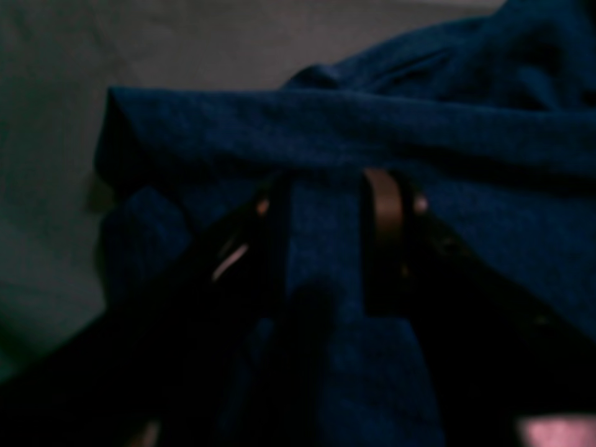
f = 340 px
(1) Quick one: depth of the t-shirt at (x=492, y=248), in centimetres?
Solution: 12.2
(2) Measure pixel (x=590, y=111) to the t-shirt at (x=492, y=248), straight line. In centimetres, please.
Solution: 7.0
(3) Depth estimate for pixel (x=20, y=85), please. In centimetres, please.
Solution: 17.4
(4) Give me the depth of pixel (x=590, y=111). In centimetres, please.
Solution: 12.3
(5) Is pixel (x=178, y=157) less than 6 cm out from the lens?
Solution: no
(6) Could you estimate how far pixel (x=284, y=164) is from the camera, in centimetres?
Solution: 13.2
